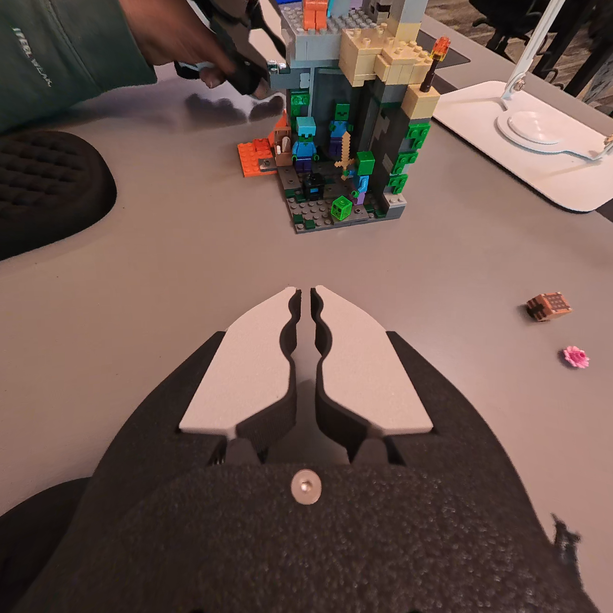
How far apart, point to point, are the brown block at (549, 306) and the brick tower at (348, 109)? In centimeters, please.
approx. 22.0cm
Is the brick tower at (348, 109) or is the point at (291, 24) the farther one from the camera?
the brick tower at (348, 109)
Can you estimate how far the point at (171, 18) is from the pink flower at (576, 357)? In centimeters, please.
approx. 42.7cm
Which is further off, the point at (341, 423) or the brown block at (549, 306)?
the brown block at (549, 306)
What is the distance between the camera and the pink flower at (576, 357)? In centimeters, please.
approx. 17.4cm
The point at (444, 47) is how far from the camera? In centimeters, please.
approx. 14.7cm
How much is the distance from the point at (489, 189) to the point at (341, 423)? In centimeters, please.
approx. 30.1cm
Tell me how far into the scene the point at (110, 219) sits, measured from the camera. In centimeters, please.
approx. 21.4cm
